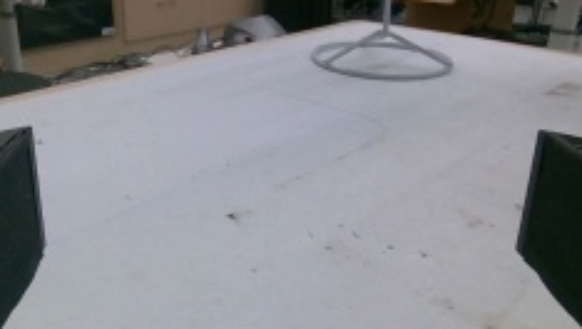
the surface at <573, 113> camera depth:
43.0 centimetres
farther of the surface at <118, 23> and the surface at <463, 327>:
the surface at <118, 23>
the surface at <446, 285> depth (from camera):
22.8 centimetres
